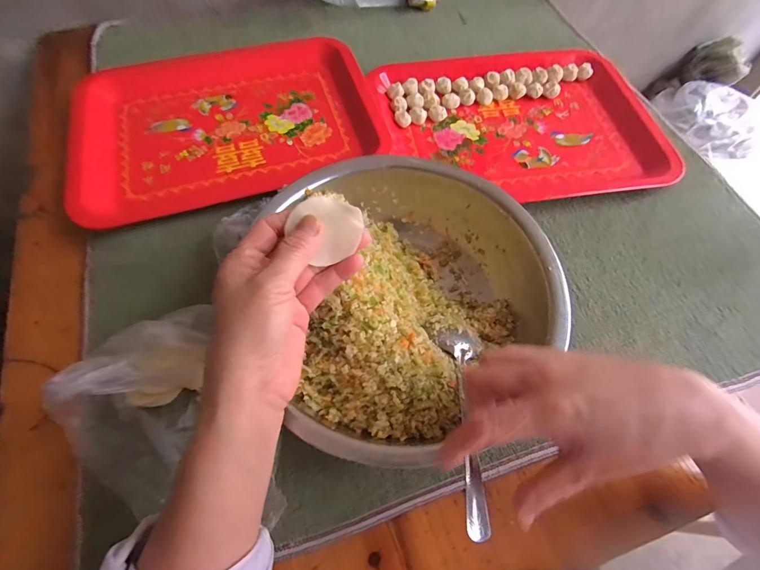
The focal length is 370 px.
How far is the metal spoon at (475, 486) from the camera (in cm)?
27.5
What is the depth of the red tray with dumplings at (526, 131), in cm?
51.3
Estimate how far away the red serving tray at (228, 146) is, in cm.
49.9
